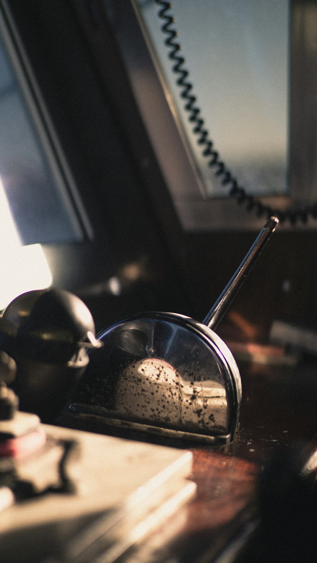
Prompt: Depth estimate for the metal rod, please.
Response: The metal rod sits 826 mm from the camera.

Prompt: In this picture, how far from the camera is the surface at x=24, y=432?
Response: The surface at x=24, y=432 appears at a camera distance of 656 mm.

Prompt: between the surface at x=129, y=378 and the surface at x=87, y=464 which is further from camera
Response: From the camera's viewpoint, the farther of the surface at x=129, y=378 and the surface at x=87, y=464 is the surface at x=129, y=378.

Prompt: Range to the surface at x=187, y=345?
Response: From the lens, the surface at x=187, y=345 is about 737 mm away.

